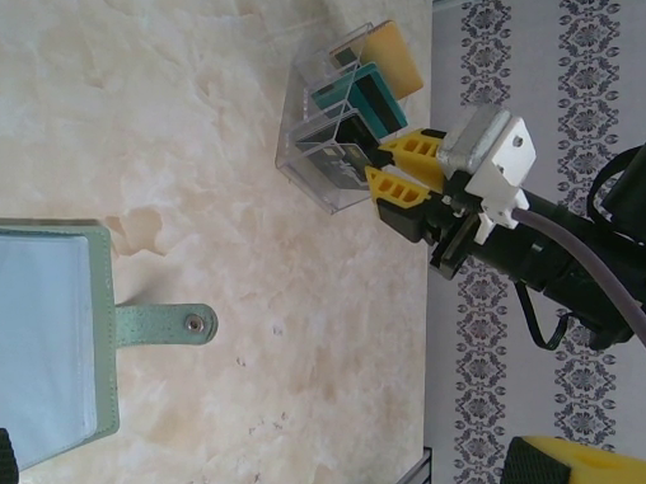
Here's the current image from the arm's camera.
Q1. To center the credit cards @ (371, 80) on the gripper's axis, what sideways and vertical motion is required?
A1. Right 8.8cm and up 3.8cm.

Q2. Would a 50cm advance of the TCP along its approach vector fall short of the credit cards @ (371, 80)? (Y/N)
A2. N.

